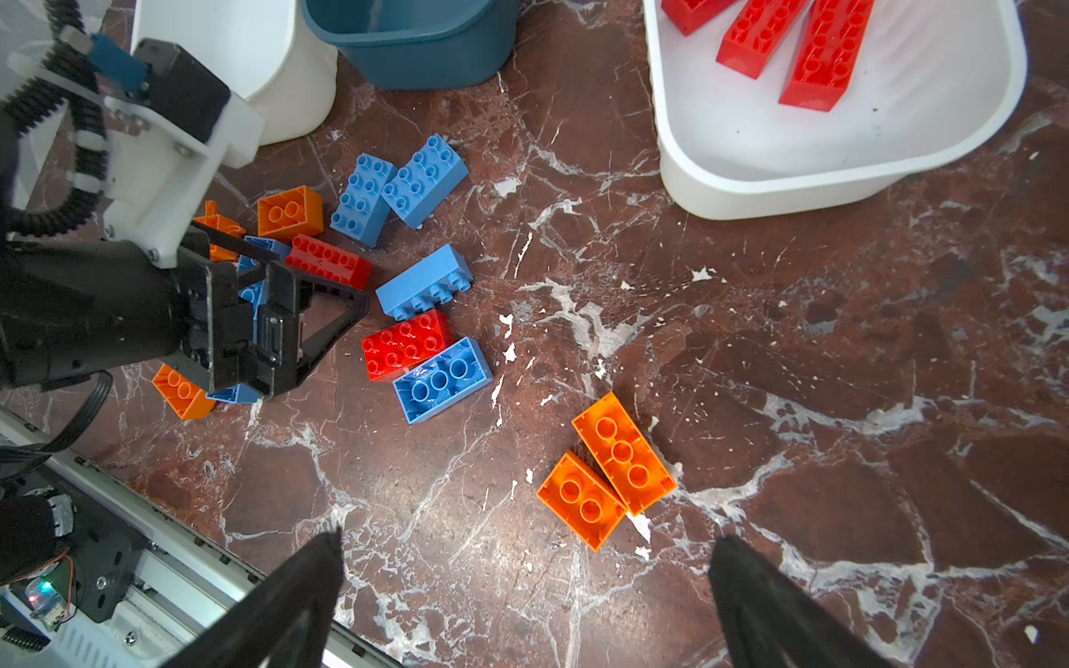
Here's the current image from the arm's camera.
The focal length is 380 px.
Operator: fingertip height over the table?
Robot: I'd estimate 0.171 m.
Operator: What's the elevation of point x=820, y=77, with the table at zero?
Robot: Its height is 0.021 m.
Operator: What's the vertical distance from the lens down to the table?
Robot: It's 0.269 m up.
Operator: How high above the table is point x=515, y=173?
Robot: It's 0.000 m up.
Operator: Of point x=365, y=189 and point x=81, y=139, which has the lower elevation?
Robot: Point x=365, y=189 is lower.
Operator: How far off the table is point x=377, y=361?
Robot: Its height is 0.022 m.
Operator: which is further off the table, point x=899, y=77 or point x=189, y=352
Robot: It's point x=189, y=352.
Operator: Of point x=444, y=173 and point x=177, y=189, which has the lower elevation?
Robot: It's point x=444, y=173.
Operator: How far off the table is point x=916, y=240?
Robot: Its height is 0.000 m.
